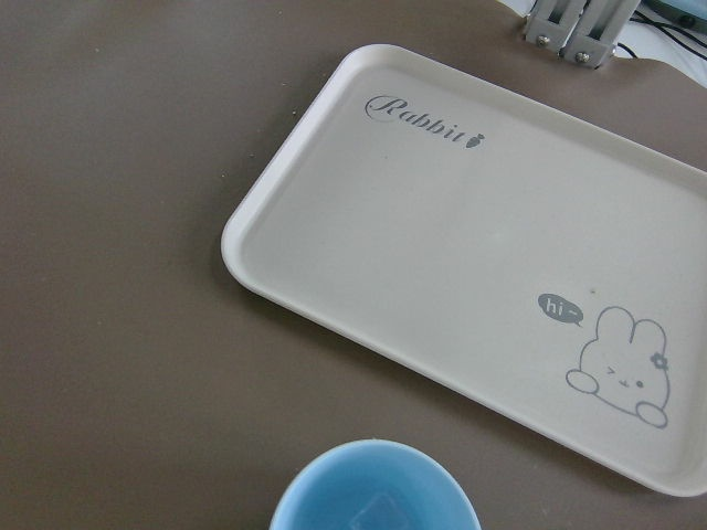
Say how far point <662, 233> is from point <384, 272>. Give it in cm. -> 19.1cm
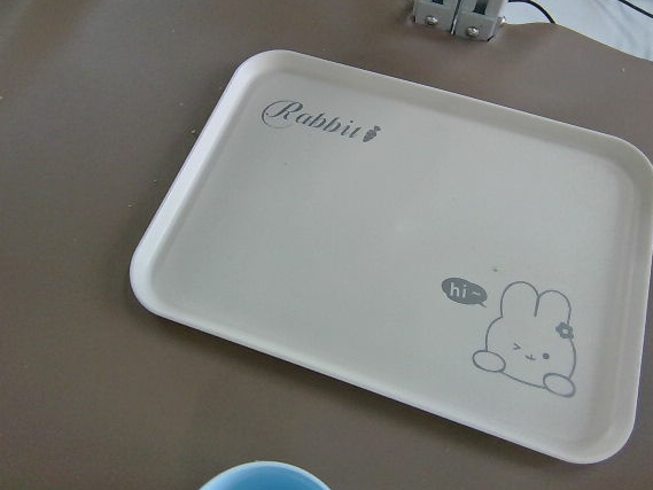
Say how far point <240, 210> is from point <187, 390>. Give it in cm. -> 12.1cm
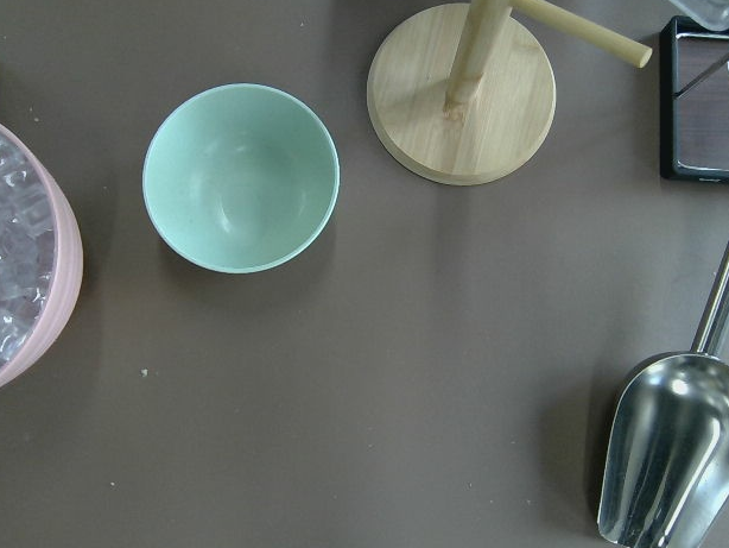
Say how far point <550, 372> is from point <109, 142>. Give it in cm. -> 38.8cm
